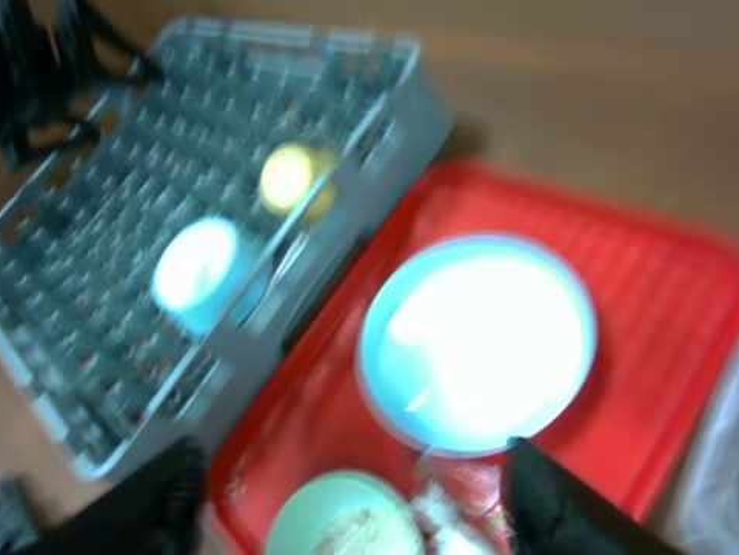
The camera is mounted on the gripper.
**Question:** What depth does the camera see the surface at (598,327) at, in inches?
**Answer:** ~15.1 inches

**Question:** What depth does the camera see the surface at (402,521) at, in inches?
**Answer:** ~13.8 inches

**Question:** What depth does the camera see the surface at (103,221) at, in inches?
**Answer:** ~26.8 inches

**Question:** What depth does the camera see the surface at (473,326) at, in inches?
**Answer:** ~16.6 inches

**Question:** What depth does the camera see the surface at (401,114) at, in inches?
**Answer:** ~18.9 inches

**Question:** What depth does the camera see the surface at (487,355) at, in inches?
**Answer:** ~15.9 inches

